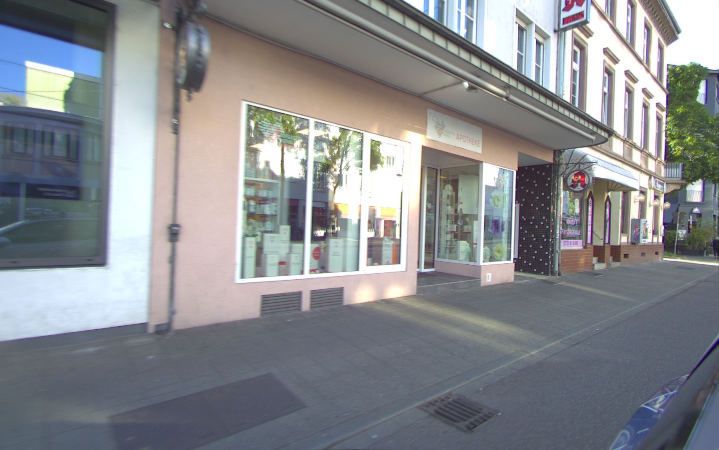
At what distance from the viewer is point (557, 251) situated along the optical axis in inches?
422

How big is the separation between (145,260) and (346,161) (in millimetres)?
3238

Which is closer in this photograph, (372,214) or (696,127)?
(372,214)

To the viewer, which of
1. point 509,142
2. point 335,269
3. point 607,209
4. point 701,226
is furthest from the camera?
point 701,226

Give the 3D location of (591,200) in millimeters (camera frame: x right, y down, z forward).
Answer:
(8020, -678, 12593)

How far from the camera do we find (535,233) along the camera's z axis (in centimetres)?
1106

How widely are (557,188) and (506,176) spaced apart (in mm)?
2831

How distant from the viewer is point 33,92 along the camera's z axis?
11.6 feet

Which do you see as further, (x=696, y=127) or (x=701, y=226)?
(x=701, y=226)

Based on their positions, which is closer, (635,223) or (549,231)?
(549,231)

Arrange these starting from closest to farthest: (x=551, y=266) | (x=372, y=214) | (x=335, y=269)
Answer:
(x=335, y=269) → (x=372, y=214) → (x=551, y=266)

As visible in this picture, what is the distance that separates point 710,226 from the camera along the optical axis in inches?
1123

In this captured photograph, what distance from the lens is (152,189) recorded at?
4079 millimetres

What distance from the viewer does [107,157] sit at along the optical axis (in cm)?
379

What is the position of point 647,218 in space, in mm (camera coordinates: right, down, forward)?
(12495, -105, 15851)

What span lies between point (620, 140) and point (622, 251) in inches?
167

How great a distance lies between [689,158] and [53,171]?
29.3m

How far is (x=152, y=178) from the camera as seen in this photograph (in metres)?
4.09

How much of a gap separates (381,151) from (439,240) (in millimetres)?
3047

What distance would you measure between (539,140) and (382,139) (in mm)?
5814

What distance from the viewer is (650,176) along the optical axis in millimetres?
17715

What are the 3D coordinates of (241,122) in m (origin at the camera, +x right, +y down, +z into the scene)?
(-1.43, -1.18, 4.69)

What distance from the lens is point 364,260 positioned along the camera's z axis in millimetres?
6092
